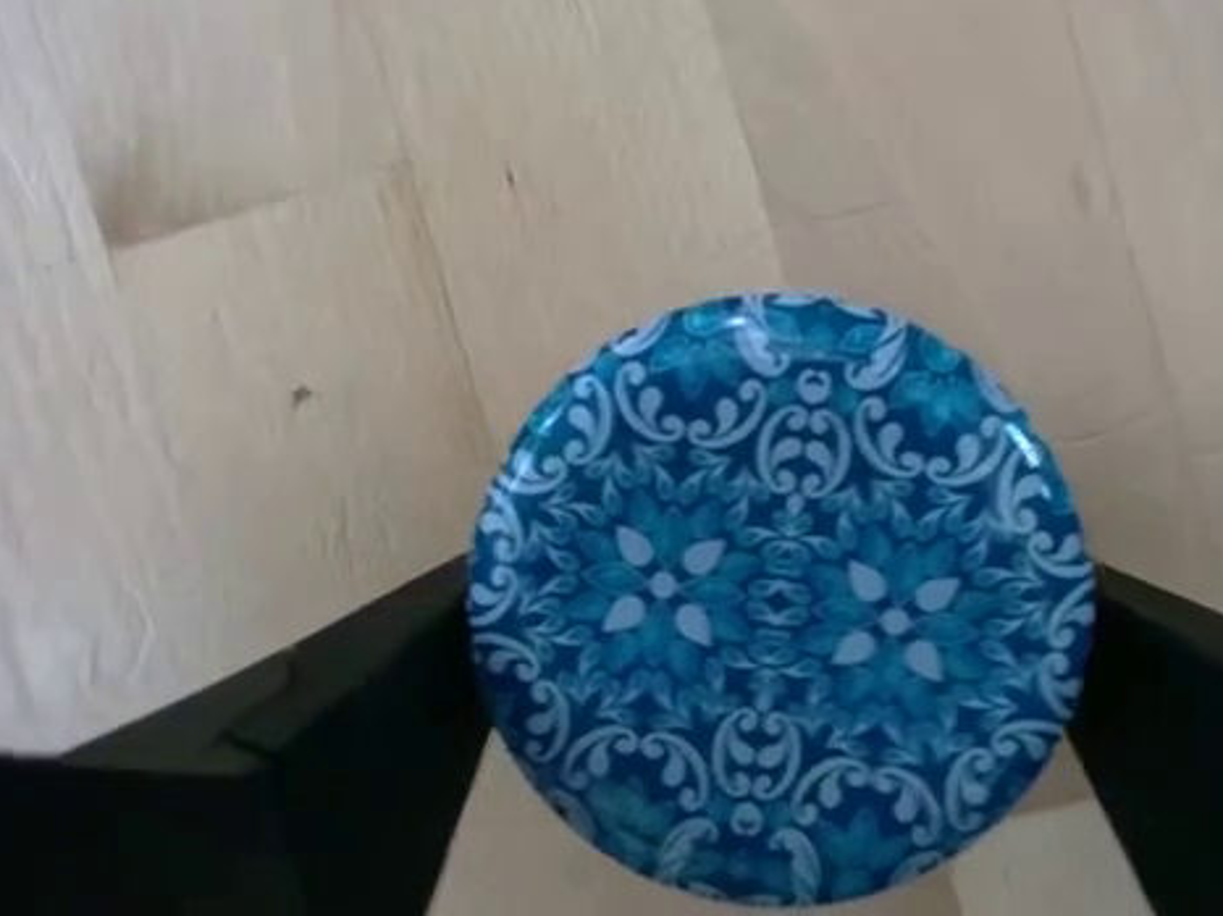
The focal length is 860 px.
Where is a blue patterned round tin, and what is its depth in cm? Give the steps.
Pixel: (778, 602)
Edges: (564, 815), (997, 383)
Apparent size = sqrt((997 - 564)**2 + (815 - 383)**2) = 612 px
Real size ~ 5.9 cm
Depth = focal length * real size / apparent size = 860 * 5.9 / 612 = 8.3 cm
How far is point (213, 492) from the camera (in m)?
0.123
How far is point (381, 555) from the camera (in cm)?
12.2
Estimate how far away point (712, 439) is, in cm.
8.0
